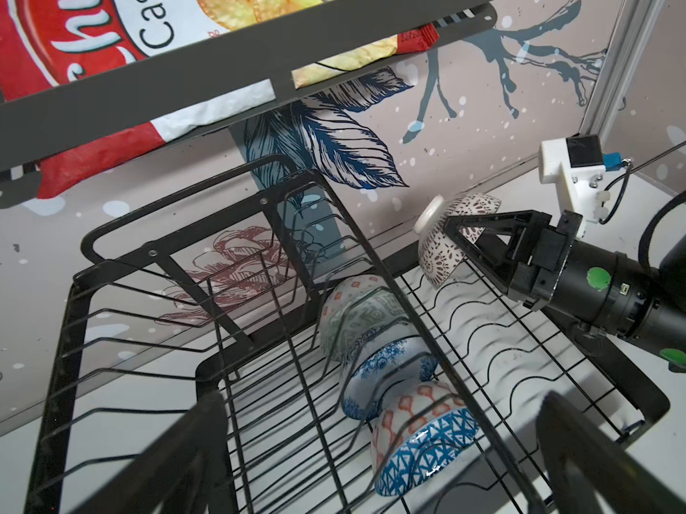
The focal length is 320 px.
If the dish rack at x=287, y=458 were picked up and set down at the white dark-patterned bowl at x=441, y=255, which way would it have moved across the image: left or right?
Right
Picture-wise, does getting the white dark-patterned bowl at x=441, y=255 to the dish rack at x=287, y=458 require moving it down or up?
Down
